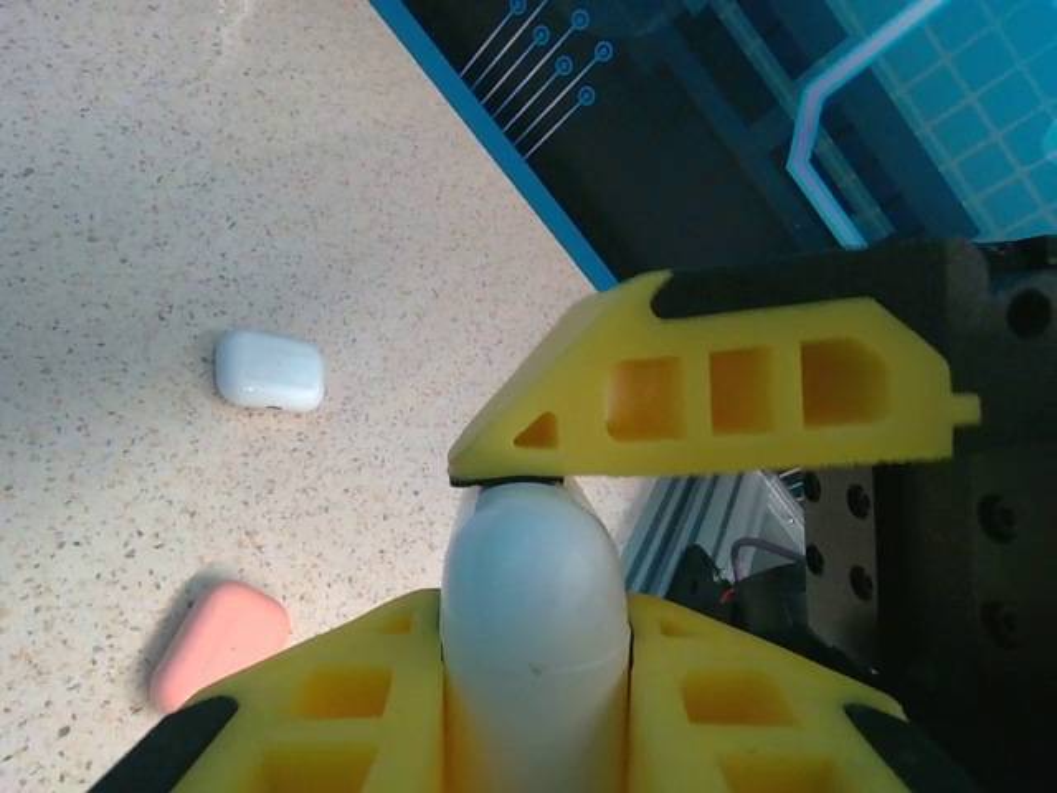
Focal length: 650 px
(1) Which half of the frame is the worse place to drop a tool that must not touch the white charging case at [270, 370], left or right?
Solution: Left.
(2) If this photo were placed immediately to the right of another photo, would the pink case at [217, 641] be closer to the join than to this photo's outer edge?
Solution: Yes.
